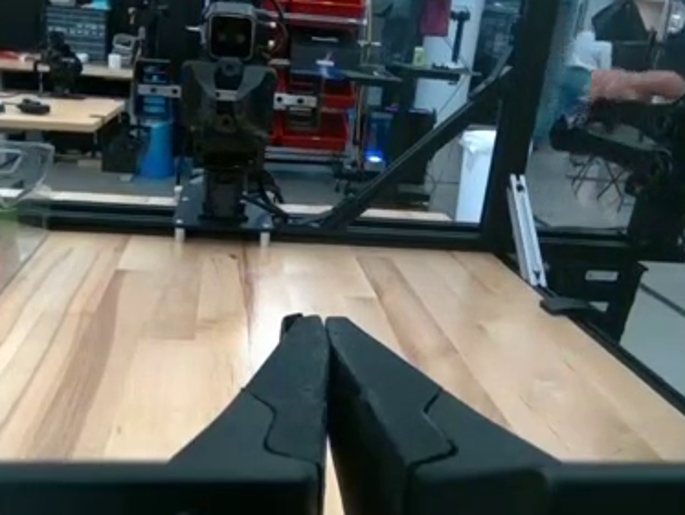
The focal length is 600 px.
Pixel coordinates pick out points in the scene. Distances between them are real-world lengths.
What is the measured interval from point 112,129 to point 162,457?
215.8 cm

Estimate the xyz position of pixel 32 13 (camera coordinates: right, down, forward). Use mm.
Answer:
(-2505, -1968, 4478)

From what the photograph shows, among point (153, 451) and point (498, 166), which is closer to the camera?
point (153, 451)

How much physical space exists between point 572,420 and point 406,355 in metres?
0.135

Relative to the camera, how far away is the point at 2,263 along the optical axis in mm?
559

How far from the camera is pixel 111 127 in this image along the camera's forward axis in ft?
7.437

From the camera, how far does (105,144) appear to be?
2174 millimetres

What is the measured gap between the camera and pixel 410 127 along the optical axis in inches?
176.75

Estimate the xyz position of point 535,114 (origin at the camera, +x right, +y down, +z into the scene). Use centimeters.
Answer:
(23.6, -17.7, 76.5)

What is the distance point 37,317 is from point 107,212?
288 millimetres

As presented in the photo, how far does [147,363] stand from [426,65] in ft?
13.701

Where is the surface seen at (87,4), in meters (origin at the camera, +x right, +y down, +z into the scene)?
(-2.068, -2.048, 4.549)

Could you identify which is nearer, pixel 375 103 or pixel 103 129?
pixel 103 129

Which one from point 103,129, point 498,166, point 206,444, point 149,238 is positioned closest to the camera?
point 206,444

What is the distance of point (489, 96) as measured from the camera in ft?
2.481

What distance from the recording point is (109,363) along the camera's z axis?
44.6 cm

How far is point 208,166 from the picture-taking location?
0.719m

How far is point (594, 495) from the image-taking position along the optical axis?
0.121ft

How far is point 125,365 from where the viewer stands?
0.446m

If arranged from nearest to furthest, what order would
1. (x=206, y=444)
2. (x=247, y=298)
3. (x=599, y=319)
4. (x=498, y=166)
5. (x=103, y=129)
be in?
(x=206, y=444) → (x=247, y=298) → (x=599, y=319) → (x=498, y=166) → (x=103, y=129)

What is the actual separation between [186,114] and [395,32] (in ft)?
14.624

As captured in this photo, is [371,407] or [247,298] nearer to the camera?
[371,407]

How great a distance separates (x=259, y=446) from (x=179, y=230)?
0.702 meters
